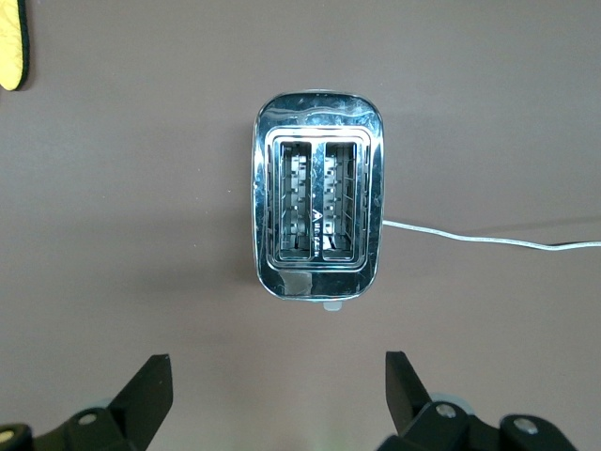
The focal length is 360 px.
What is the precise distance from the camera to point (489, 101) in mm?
581

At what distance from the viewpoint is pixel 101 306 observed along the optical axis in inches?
25.28

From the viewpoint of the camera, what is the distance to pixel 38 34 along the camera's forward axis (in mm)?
567

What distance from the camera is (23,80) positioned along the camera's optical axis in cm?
57.5

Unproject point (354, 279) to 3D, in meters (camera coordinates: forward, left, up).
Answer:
(0.444, -0.063, -0.064)

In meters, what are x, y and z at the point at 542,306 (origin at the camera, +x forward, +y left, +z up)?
(0.640, -0.425, -0.142)

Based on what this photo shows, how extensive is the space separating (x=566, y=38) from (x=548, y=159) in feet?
0.608

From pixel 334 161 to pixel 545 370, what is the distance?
0.568 metres

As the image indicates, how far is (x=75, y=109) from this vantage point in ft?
1.924

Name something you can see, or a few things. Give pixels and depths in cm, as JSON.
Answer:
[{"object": "toaster", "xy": [319, 192], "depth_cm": 42.5}]

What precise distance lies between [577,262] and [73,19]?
36.38 inches

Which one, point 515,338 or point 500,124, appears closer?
point 500,124

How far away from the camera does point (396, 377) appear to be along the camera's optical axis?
0.130 m

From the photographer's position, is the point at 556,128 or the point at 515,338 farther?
the point at 515,338

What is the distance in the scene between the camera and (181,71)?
0.576 meters

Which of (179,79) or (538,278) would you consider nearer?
(179,79)

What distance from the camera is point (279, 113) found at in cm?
40.8

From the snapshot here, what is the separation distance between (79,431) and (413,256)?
1.915ft
